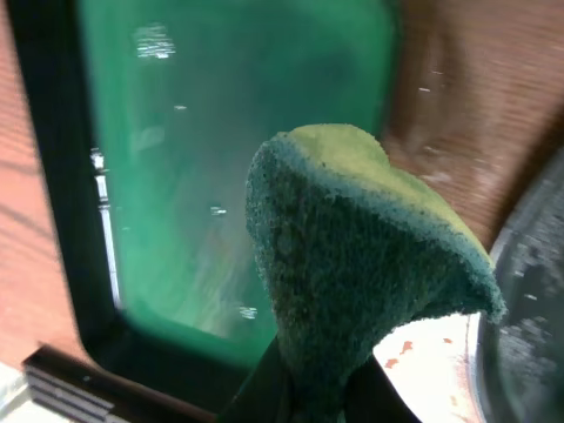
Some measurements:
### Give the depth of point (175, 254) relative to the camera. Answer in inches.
About 10.5 inches.

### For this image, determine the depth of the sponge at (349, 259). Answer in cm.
About 6.4 centimeters.

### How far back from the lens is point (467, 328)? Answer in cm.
About 21.0 centimeters.

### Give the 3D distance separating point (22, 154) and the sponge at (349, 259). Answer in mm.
About 304 millimeters.

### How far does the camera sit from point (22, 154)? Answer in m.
About 0.291 meters.

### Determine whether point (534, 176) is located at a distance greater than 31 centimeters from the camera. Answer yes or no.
No.

